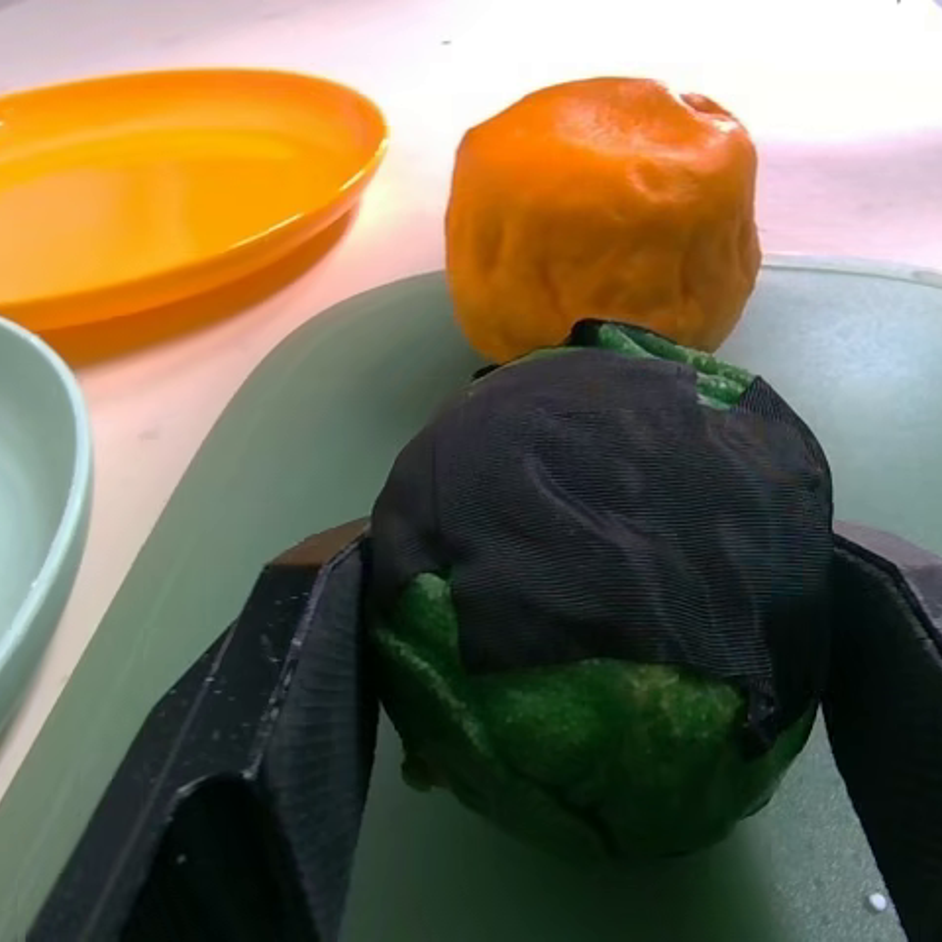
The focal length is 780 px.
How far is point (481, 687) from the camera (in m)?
0.071
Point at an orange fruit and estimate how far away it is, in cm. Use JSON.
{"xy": [605, 195], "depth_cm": 13.8}
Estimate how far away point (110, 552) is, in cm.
14.7
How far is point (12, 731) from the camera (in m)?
0.120
